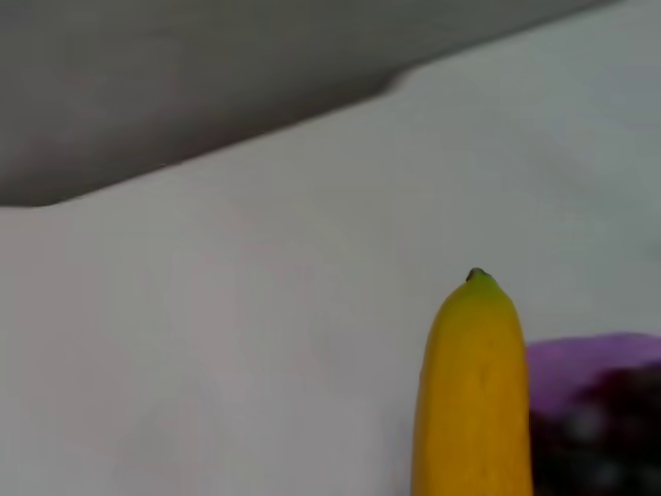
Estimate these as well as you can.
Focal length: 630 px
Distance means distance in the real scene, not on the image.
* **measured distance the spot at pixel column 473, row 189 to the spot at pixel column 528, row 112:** 12.6 centimeters
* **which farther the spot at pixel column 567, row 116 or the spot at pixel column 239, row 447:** the spot at pixel column 567, row 116
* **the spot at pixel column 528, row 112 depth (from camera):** 60.3 centimeters
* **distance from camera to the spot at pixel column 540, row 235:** 50.3 centimeters
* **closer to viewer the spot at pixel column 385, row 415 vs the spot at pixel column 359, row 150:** the spot at pixel column 385, row 415
